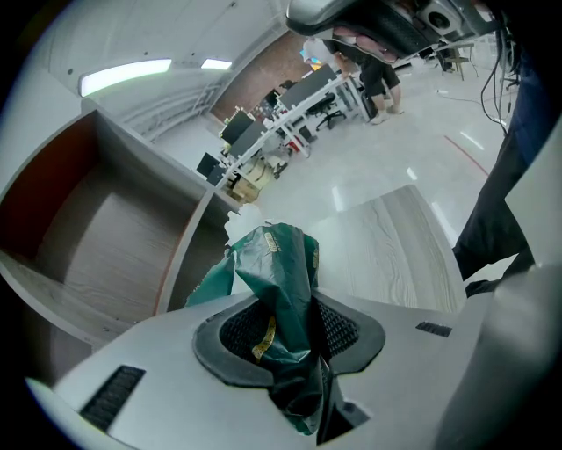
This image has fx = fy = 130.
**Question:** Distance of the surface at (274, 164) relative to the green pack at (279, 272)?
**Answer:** 2.741 m

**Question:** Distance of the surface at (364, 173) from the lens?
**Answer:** 1.199 m

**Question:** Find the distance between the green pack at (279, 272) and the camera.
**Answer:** 0.088 m

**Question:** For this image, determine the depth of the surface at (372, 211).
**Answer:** 0.279 m

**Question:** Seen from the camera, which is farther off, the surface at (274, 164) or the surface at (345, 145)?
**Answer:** the surface at (274, 164)

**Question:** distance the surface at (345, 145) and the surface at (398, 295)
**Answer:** 2.005 m

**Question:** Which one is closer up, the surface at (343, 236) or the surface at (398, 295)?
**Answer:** the surface at (398, 295)

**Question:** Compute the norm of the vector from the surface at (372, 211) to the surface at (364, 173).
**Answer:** 1.220 m

